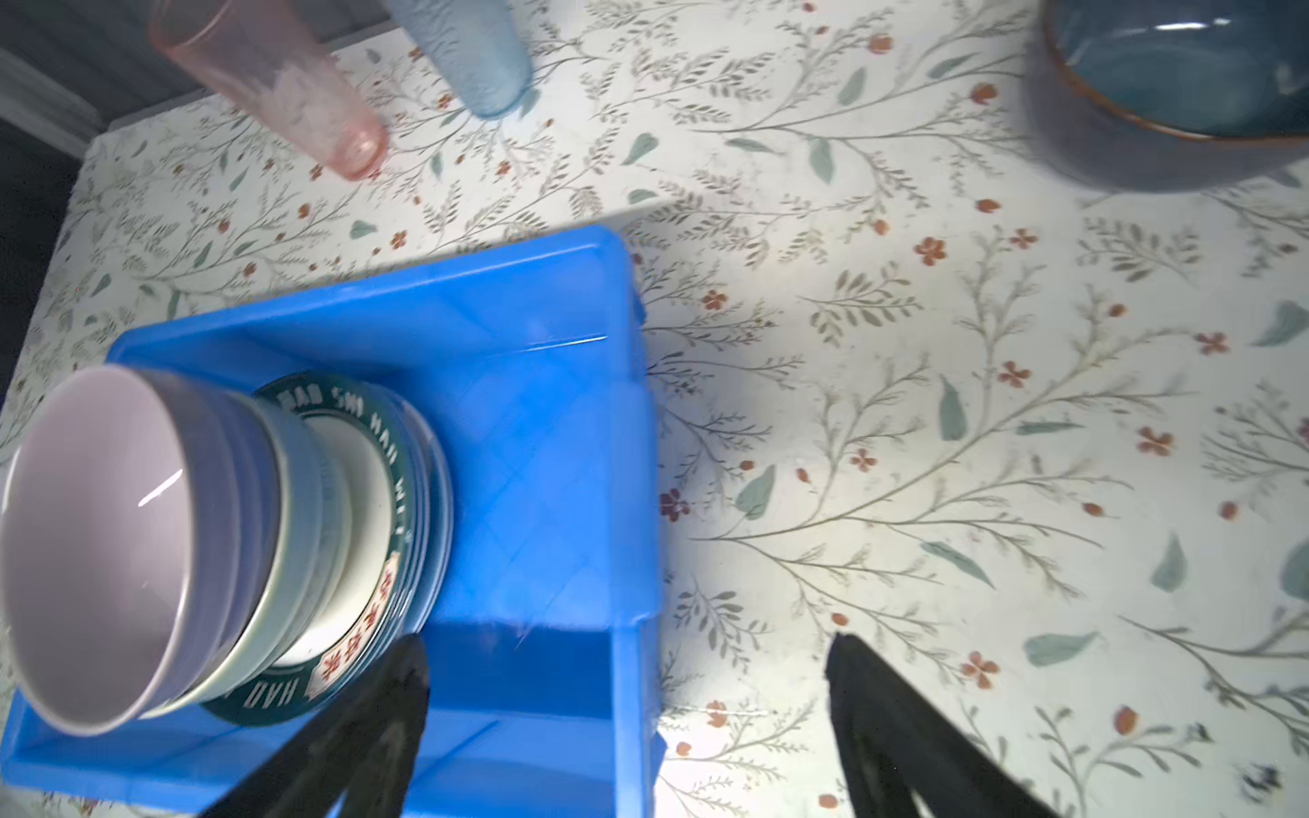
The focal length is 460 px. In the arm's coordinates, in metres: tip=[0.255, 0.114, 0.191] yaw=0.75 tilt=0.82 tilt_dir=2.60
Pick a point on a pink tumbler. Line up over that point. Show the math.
Pink tumbler: pixel (243, 43)
Spot straight below the gripper: (714, 592)
Error right in the image ≈ -0.279 m
Error up in the image ≈ 0.325 m
Image right, in the arm's axes = (cos(yaw), sin(yaw)) = (cos(0.75), sin(0.75)) = (0.732, 0.682)
Image up, in the arm's axes = (-sin(yaw), cos(yaw)) = (-0.682, 0.732)
Move = error right · image right + error up · image up = -0.279 · (0.732, 0.682) + 0.325 · (-0.682, 0.732) = (-0.426, 0.048) m
Target = tip + move = (0.255, 0.114) + (-0.426, 0.048) = (-0.171, 0.162) m
Length of the move = √((-0.426)² + 0.048²) = 0.429 m
Lined up before the move (within 0.02 m)? 0.429 ≥ 0.02, so no
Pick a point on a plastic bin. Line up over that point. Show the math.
Plastic bin: pixel (502, 336)
Spot straight below the gripper: (714, 592)
Error right in the image ≈ -0.127 m
Error up in the image ≈ 0.148 m
Image right, in the arm's axes = (cos(yaw), sin(yaw)) = (cos(0.75), sin(0.75)) = (0.732, 0.682)
Image up, in the arm's axes = (-sin(yaw), cos(yaw)) = (-0.682, 0.732)
Move = error right · image right + error up · image up = -0.127 · (0.732, 0.682) + 0.148 · (-0.682, 0.732) = (-0.194, 0.022) m
Target = tip + move = (0.255, 0.114) + (-0.194, 0.022) = (0.061, 0.136) m
Length of the move = √((-0.194)² + 0.022²) = 0.195 m
Lined up before the move (within 0.02 m)? 0.195 ≥ 0.02, so no
